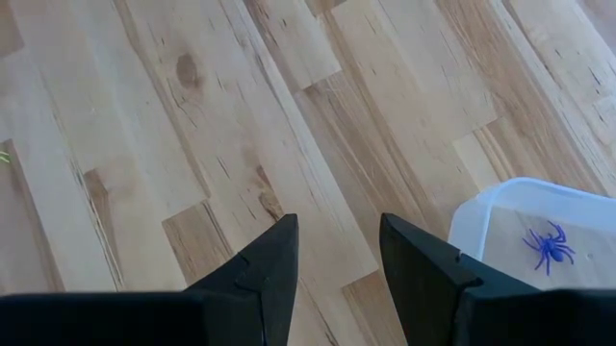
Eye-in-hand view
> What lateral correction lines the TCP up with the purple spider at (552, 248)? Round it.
15 cm to the right
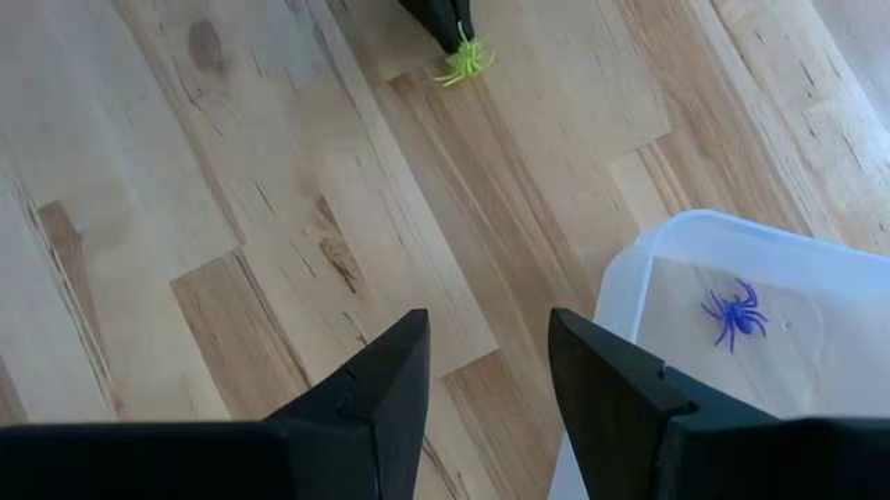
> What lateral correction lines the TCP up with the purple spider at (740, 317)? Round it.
13 cm to the right
